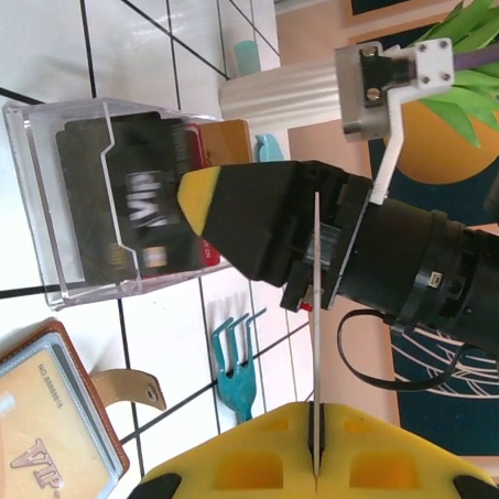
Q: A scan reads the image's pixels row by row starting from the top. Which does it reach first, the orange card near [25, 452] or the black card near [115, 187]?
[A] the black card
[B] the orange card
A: A
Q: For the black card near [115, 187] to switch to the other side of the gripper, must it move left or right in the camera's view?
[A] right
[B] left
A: A
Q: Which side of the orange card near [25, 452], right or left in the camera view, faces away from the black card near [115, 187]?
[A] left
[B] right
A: A
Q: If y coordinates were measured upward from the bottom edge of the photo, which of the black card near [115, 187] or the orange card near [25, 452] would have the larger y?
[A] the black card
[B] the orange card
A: A
